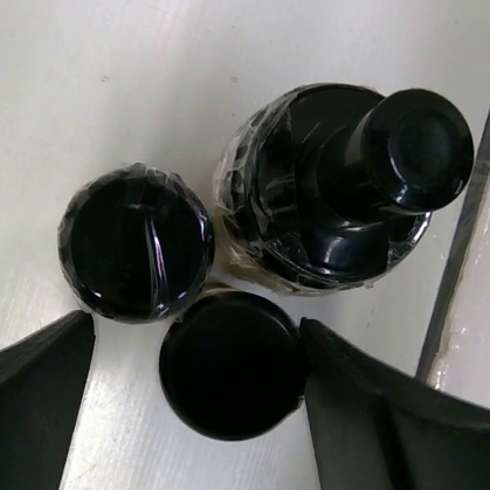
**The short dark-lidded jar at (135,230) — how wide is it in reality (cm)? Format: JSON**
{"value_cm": 4.0}

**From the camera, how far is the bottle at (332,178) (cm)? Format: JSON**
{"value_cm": 10.3}

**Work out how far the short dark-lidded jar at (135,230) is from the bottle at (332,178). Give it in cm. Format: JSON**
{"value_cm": 5.0}

